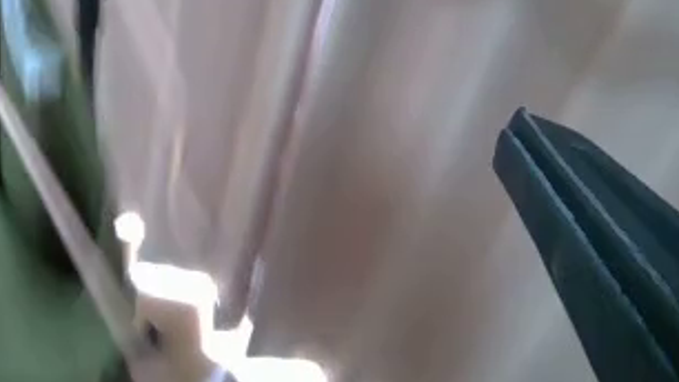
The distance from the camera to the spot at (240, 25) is 828 mm.
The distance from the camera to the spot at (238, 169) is 981 mm.
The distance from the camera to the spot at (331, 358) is 1131 mm.
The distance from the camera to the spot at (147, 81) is 959 mm.
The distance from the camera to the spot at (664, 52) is 646 mm.
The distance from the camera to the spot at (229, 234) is 1076 mm.
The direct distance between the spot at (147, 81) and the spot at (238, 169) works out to 177 mm.
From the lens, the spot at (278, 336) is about 1168 mm away.
